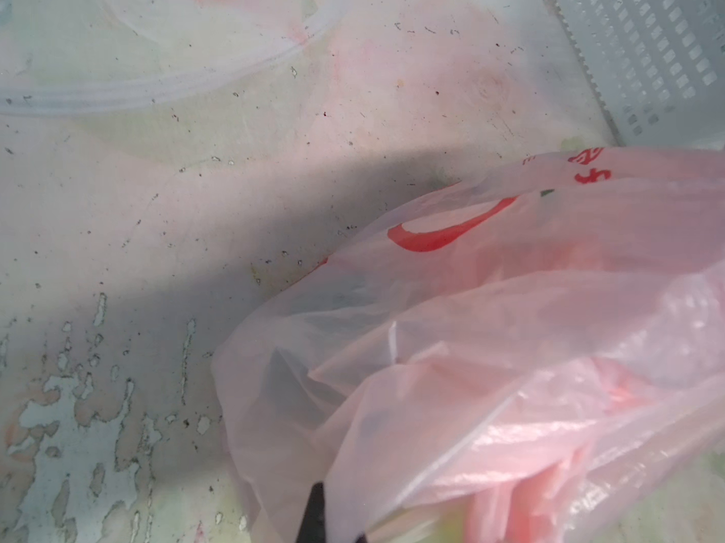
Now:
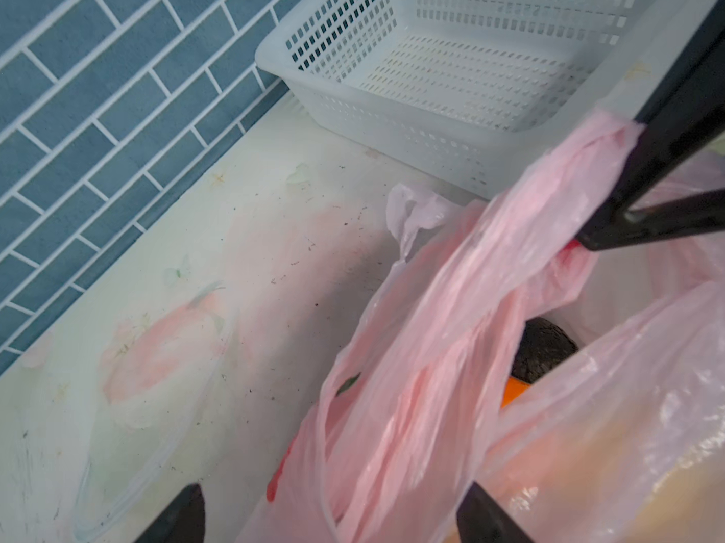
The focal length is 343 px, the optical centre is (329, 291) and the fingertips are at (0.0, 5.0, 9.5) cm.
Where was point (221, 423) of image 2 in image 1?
[271, 120]
